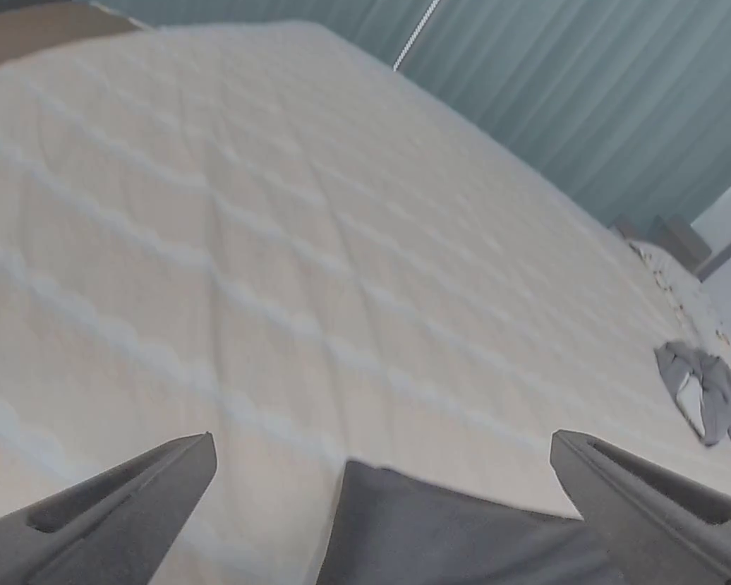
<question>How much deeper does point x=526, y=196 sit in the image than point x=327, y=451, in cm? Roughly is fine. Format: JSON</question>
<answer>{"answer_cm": 63}</answer>
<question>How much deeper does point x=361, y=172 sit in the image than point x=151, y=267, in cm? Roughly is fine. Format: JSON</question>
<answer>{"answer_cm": 24}</answer>
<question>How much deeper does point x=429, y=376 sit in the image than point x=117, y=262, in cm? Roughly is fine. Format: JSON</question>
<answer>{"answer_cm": 9}</answer>
